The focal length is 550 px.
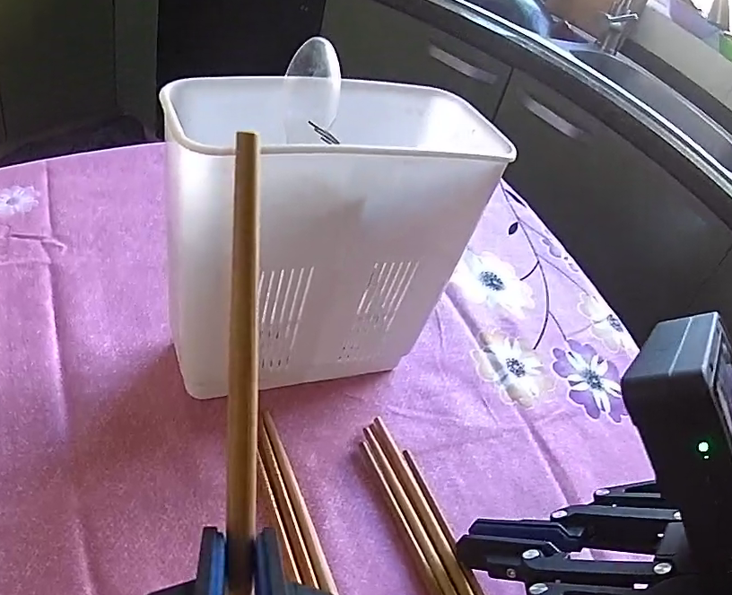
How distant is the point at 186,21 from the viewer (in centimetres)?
128.3

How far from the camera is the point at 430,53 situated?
0.875m

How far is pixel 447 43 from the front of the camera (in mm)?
846

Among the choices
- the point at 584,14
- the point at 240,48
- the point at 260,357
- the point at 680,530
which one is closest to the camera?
the point at 680,530

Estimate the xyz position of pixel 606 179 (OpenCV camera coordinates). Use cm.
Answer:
(36.1, -18.6, 75.3)

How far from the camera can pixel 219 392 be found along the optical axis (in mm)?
285

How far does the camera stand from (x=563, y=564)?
0.651 ft

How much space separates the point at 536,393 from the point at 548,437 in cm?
3.4

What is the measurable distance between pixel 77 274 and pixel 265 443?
0.565 ft

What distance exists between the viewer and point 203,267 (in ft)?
0.705

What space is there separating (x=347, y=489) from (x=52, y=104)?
1767 mm

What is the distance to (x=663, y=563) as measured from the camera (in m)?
0.171

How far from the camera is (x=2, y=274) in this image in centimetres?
30.9

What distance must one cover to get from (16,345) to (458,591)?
11.14 inches

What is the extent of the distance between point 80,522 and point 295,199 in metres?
0.176

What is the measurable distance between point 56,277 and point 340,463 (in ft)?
0.711

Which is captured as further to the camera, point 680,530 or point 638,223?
point 638,223

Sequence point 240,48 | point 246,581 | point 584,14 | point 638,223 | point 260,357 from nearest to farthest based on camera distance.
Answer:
point 246,581, point 260,357, point 638,223, point 584,14, point 240,48

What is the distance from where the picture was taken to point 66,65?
1.478m

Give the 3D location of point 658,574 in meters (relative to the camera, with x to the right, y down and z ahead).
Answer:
(0.116, 0.092, 0.167)

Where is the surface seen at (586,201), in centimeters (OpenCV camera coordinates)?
(34.0, -15.6, 79.3)

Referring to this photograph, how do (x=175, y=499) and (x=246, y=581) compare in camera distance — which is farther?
(x=175, y=499)
